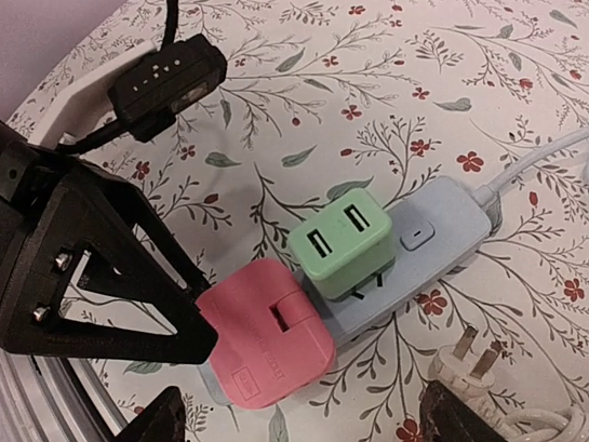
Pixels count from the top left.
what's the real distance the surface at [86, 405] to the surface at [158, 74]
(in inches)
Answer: 9.1
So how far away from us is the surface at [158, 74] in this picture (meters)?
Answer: 0.138
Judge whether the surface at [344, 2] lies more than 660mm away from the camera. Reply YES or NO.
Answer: NO.
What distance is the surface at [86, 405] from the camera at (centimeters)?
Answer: 21.6
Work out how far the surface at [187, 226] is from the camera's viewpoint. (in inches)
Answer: 10.1
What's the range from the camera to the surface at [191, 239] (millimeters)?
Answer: 251
